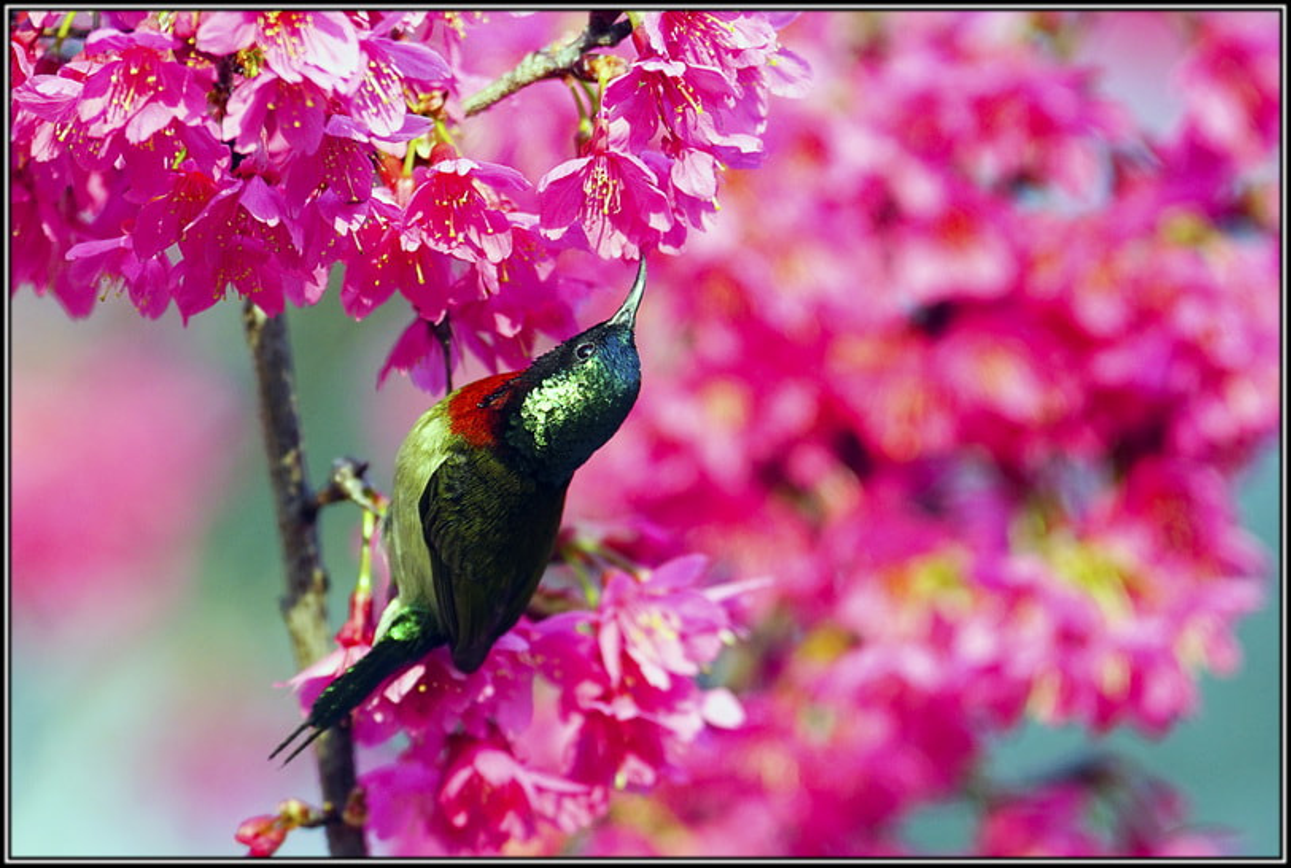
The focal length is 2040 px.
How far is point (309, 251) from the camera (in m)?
0.301
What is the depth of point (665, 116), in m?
0.307
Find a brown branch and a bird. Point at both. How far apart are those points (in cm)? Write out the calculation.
Brown branch: at (299, 554), depth ≈ 35.4 cm
Bird: at (484, 504), depth ≈ 33.6 cm
Difference across the image ≈ 3.5 cm
Depth difference = 35.4 − 33.6 = 1.8 cm
Straight-line distance = √(difference across the image² + depth difference²) = √(3.5² + 1.8²) = 3.9 cm
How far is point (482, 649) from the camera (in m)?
0.333
